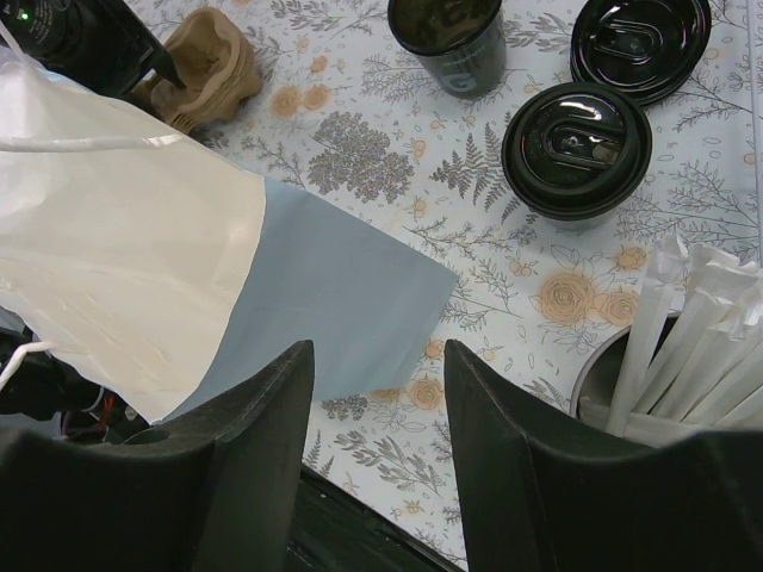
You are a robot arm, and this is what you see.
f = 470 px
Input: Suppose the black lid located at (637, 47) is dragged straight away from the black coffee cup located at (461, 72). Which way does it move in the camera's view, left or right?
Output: right
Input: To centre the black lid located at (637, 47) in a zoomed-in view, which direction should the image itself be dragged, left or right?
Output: left
